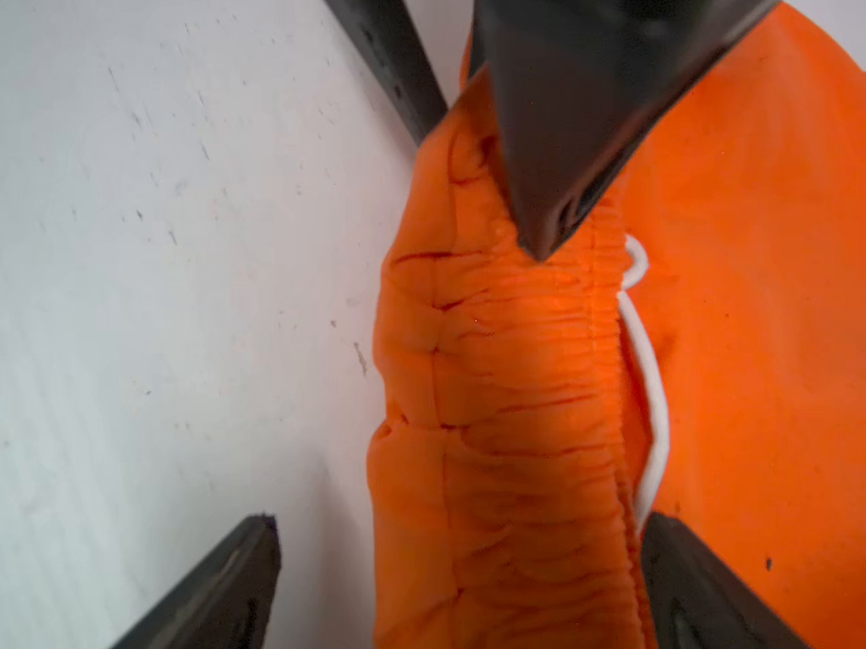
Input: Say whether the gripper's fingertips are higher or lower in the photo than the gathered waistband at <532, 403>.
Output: lower
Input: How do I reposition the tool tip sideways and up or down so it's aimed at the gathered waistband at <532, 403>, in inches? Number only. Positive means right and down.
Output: 0.7, -0.5
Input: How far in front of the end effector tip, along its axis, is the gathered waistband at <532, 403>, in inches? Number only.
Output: 0.9
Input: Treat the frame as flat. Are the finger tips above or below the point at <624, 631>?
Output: above
